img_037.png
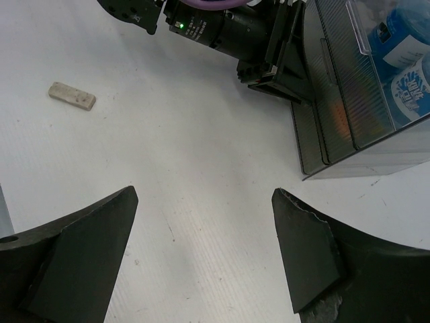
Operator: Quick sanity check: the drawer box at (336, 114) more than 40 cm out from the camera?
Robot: no
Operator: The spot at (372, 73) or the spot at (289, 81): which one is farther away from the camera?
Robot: spot at (289, 81)
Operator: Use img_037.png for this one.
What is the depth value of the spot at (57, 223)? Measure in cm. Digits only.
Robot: 9.3
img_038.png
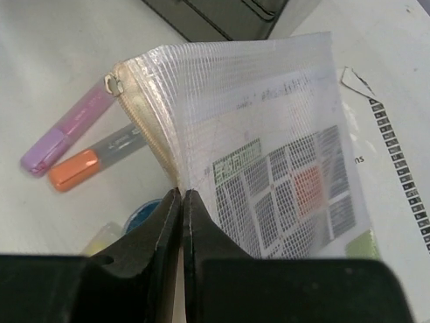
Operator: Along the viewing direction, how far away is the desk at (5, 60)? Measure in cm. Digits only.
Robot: 32.8
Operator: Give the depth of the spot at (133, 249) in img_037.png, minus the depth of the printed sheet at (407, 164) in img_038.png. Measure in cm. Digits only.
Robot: -7.1
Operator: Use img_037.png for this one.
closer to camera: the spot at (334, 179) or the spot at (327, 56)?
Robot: spot at (327, 56)
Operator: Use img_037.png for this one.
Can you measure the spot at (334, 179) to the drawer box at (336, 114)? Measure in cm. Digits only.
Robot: 12.3
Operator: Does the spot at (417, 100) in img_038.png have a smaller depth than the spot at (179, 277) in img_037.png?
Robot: no
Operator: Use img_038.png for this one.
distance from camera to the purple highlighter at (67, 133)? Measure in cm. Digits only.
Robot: 30.7
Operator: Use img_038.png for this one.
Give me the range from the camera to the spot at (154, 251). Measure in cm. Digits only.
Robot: 8.2
